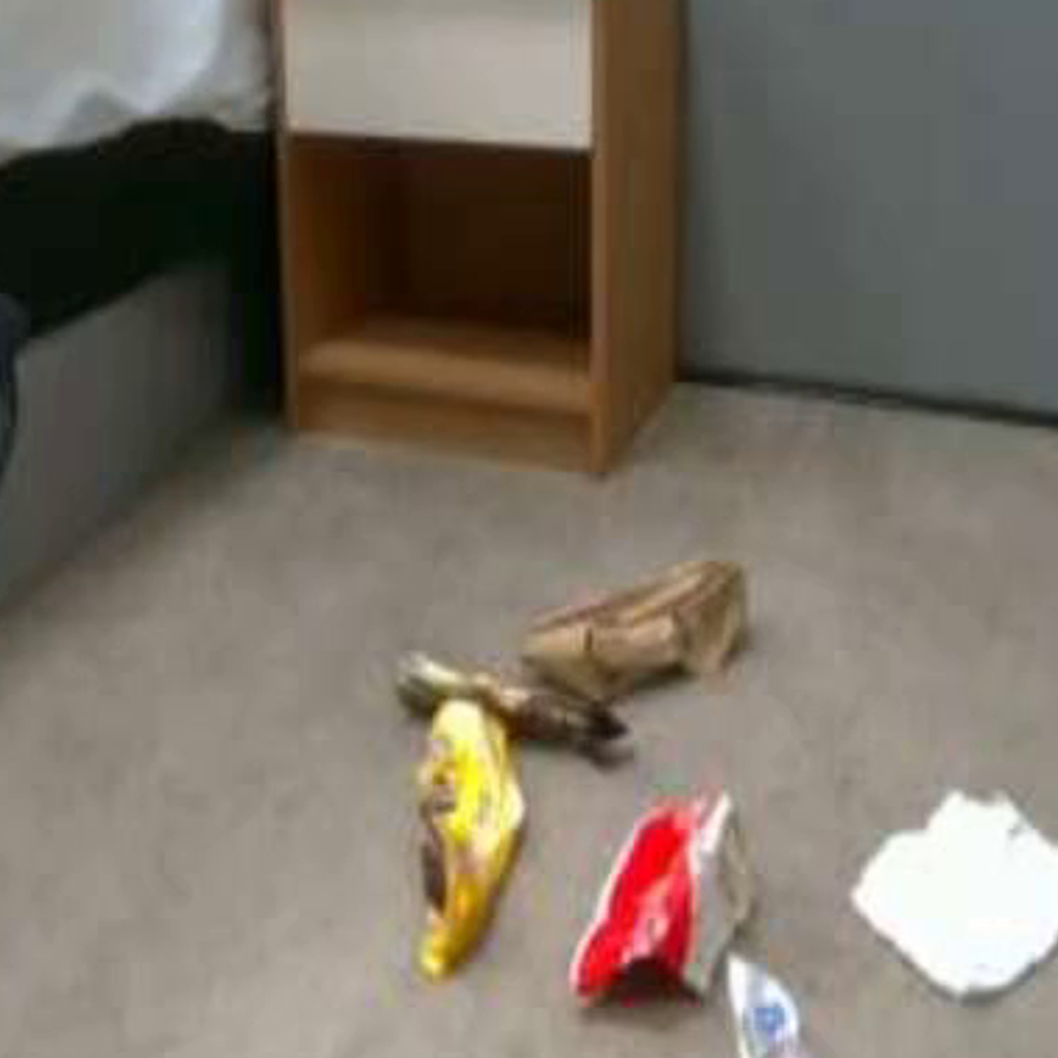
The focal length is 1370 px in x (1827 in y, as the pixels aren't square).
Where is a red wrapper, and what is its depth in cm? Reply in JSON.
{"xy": [671, 903], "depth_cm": 78.8}
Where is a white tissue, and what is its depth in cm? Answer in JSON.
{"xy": [970, 897], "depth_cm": 85.3}
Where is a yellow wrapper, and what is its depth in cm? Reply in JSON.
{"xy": [467, 791], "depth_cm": 93.3}
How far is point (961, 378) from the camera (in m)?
1.584
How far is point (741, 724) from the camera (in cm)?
104.4
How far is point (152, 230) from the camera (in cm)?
136.5
